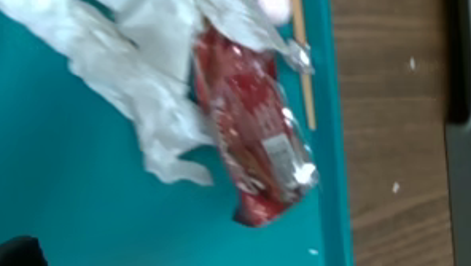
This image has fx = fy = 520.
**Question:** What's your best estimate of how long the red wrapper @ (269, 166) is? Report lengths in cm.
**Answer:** 10.2 cm.

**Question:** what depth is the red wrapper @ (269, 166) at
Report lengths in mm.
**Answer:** 289 mm.

